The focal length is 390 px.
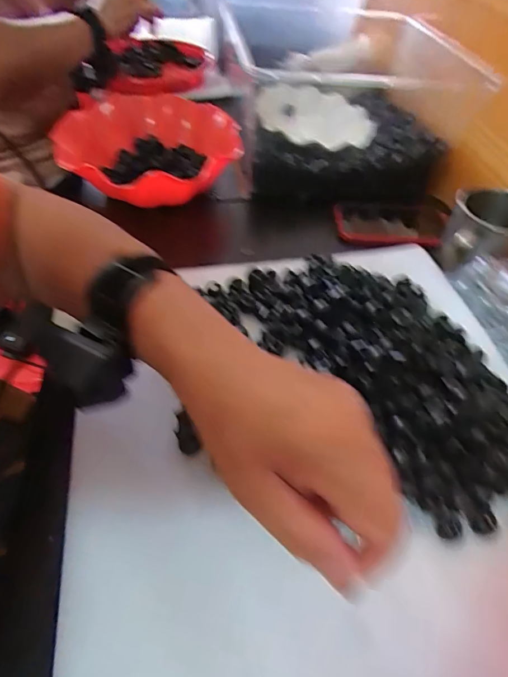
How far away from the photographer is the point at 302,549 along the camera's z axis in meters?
0.16

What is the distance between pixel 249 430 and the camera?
16.7 cm

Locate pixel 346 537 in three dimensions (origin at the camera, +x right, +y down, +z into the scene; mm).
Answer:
(38, 82, 158)

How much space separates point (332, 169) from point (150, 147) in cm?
24.7

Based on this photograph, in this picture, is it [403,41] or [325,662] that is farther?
[403,41]

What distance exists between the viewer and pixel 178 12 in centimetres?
114.2

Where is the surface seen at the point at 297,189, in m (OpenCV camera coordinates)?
(0.056, -0.191, 0.508)

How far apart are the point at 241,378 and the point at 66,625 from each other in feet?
0.67

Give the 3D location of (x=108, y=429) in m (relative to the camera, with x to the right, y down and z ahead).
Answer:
(-0.114, 0.072, 0.299)

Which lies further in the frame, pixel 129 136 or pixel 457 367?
pixel 129 136

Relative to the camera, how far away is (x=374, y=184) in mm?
511

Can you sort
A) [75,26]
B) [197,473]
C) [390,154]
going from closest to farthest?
[197,473] → [390,154] → [75,26]

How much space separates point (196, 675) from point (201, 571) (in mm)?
55

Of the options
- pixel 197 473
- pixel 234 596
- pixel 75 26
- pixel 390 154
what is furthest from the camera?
pixel 75 26

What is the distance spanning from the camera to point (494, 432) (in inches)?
11.47

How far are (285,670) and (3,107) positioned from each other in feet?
2.71

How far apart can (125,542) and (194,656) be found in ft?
0.27

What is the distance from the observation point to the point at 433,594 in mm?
245

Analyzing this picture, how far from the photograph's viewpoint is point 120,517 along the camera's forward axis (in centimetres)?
27.3

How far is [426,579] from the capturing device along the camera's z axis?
250 millimetres

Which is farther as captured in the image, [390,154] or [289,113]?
[289,113]

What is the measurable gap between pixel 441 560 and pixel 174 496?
7.43 inches

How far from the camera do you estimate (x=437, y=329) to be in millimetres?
342
